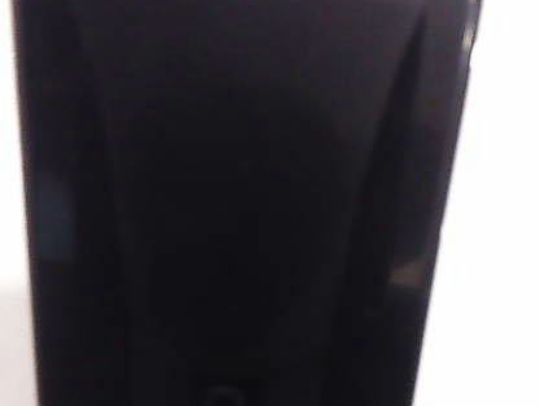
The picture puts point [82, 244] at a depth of seven centimetres.
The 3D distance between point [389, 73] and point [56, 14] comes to four centimetres.
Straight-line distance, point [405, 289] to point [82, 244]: four centimetres.
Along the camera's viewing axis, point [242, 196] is seven centimetres out.
